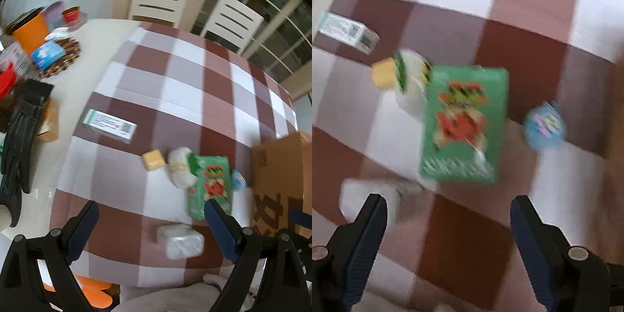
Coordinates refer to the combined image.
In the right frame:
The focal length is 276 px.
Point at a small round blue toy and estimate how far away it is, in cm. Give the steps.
Pixel: (545, 126)
Edges: (533, 108), (552, 147)
Apparent size = sqrt((552 - 533)^2 + (147 - 108)^2) = 43 px
Real size: about 4.1 cm
Depth = focal length * real size / apparent size = 276 * 4.1 / 43 = 26.3 cm
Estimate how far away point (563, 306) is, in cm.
6.3
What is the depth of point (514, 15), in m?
0.299
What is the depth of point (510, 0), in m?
0.303
